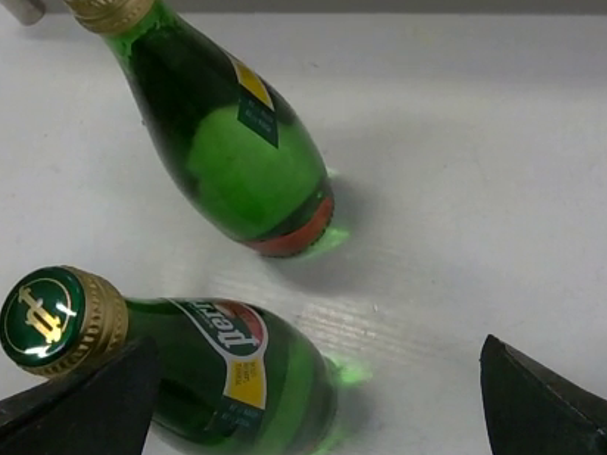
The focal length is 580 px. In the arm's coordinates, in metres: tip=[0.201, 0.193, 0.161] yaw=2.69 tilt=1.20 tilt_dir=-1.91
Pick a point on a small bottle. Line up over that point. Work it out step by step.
Small bottle: at (245, 389)
Going straight down, the gripper lands at: (411, 412)
Offset right in the image ≈ -0.038 m
Offset up in the image ≈ -0.002 m
Image right, in the arm's axes = (cos(yaw), sin(yaw)) = (cos(2.69), sin(2.69)) = (-0.900, 0.436)
Image up, in the arm's axes = (-sin(yaw), cos(yaw)) = (-0.436, -0.900)
Move = offset right · image right + offset up · image up = -0.038 · (-0.900, 0.436) + (-0.002) · (-0.436, -0.900) = (0.035, -0.015) m
Goal = tip + move = (0.201, 0.193) + (0.035, -0.015) = (0.236, 0.178) m
Distance to move = √(0.035² + (-0.015)²) = 0.038 m
Lined up before the move (within 0.02 m)? 0.038 ≥ 0.02, so no
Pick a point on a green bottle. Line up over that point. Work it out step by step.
Green bottle: at (234, 146)
Going straight down, the gripper lands at: (411, 412)
Offset right in the image ≈ -0.051 m
Offset up in the image ≈ 0.095 m
Image right, in the arm's axes = (cos(yaw), sin(yaw)) = (cos(2.69), sin(2.69)) = (-0.900, 0.436)
Image up, in the arm's axes = (-sin(yaw), cos(yaw)) = (-0.436, -0.900)
Move = offset right · image right + offset up · image up = -0.051 · (-0.900, 0.436) + 0.095 · (-0.436, -0.900) = (0.004, -0.108) m
Goal = tip + move = (0.201, 0.193) + (0.004, -0.108) = (0.205, 0.085) m
Distance to move = √(0.004² + (-0.108)²) = 0.108 m
Lined up before the move (within 0.02 m)? 0.108 ≥ 0.02, so no
